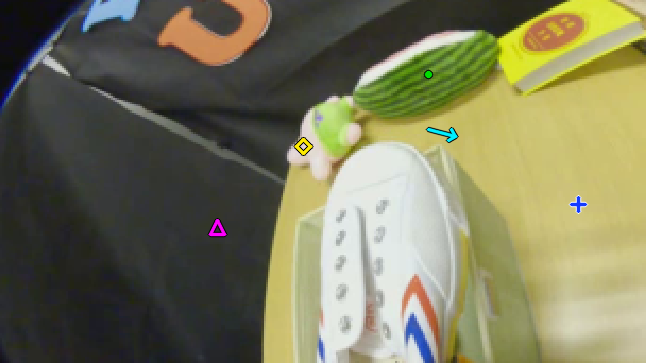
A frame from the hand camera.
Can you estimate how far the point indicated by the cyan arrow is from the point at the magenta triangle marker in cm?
86
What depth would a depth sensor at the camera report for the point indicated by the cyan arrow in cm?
48
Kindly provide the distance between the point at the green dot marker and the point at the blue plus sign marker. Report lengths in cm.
33
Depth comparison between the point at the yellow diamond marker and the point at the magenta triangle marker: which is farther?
point at the magenta triangle marker
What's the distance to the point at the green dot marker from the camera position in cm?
46
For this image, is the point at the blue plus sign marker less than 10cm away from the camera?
No
